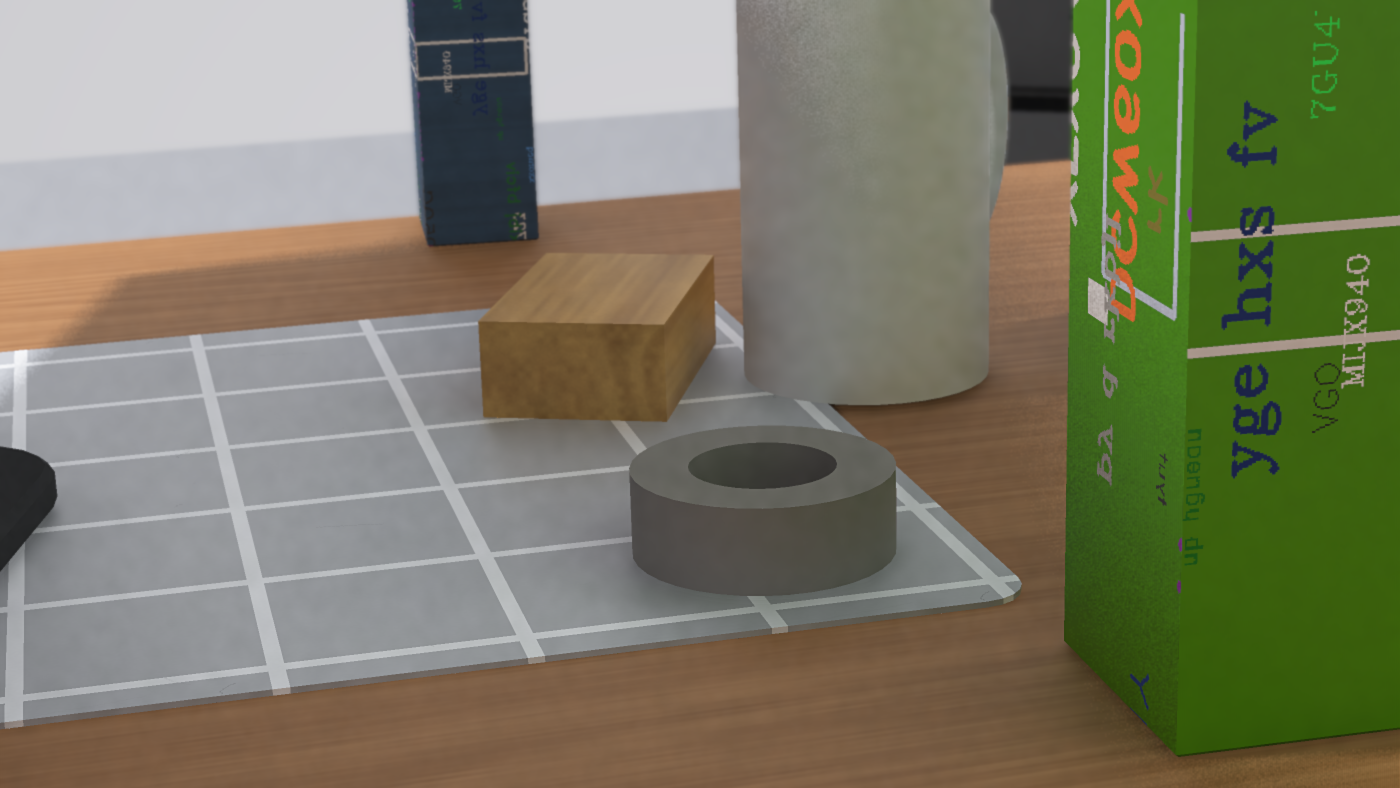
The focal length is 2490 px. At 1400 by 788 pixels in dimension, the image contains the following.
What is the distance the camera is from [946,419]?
0.63 meters

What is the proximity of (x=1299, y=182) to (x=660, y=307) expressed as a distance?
0.838ft

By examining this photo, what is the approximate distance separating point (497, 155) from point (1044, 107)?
191.2 centimetres

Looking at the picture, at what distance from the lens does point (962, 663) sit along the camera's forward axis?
18.82 inches

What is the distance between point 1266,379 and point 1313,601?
0.04 m

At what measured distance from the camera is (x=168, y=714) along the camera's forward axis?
465 mm

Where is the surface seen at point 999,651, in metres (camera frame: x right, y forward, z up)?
(0.058, 0.483, -0.050)

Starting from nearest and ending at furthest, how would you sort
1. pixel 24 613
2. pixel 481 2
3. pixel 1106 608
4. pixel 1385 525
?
1. pixel 1385 525
2. pixel 1106 608
3. pixel 24 613
4. pixel 481 2

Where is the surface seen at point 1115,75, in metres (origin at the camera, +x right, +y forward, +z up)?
(0.072, 0.434, 0.056)

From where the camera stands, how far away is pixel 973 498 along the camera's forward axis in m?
0.57

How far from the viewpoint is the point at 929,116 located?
0.62 m

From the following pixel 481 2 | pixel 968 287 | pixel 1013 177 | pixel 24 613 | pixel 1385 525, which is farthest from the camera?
pixel 1013 177

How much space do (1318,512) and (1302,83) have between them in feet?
0.24

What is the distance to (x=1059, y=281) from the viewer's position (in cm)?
76.5

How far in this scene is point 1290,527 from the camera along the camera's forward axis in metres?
0.43

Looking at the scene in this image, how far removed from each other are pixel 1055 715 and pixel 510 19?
1.397ft

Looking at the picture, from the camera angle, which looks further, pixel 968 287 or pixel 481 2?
pixel 481 2

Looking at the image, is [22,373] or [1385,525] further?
[22,373]

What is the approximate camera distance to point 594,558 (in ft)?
1.76

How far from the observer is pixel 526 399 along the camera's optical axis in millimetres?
635

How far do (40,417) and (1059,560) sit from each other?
0.28 metres

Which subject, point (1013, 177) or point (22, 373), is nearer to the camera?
point (22, 373)

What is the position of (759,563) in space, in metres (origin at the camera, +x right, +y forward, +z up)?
(0.012, 0.510, -0.035)
